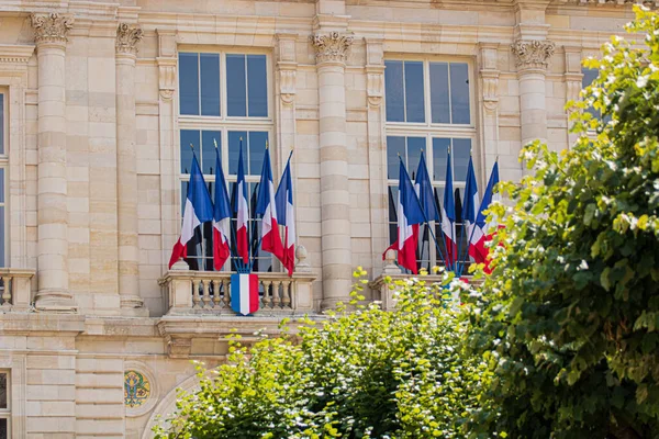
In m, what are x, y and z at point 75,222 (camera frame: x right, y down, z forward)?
(-5.28, 0.06, 39.59)

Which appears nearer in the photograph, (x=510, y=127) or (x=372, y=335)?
(x=372, y=335)

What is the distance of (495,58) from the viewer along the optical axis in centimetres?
4303

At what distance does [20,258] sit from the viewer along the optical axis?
39.3 metres

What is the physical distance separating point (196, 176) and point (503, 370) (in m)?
16.0

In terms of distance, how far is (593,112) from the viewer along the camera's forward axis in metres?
44.6

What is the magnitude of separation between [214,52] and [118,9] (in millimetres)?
2438

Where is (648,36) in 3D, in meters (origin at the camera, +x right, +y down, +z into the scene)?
(4.08, -2.34, 24.38)

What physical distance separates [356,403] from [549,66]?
47.9ft

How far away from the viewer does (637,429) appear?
25.7m

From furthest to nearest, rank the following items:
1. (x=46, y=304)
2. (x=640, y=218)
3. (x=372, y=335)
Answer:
(x=46, y=304) → (x=372, y=335) → (x=640, y=218)

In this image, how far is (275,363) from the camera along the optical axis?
32812 mm

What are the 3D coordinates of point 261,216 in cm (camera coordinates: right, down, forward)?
(-145, -6, 4097)

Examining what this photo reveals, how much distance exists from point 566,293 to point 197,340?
1689 cm

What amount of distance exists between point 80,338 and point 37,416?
1.82m

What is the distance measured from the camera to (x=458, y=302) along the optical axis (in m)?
34.6

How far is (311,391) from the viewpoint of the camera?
31953 mm

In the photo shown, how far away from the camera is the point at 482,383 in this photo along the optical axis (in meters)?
28.3

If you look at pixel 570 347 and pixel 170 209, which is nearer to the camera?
pixel 570 347

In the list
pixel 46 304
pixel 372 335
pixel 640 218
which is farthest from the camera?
pixel 46 304

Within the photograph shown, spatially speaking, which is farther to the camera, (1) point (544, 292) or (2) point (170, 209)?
(2) point (170, 209)

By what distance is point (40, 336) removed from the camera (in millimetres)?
38125

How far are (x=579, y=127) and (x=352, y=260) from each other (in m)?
17.1
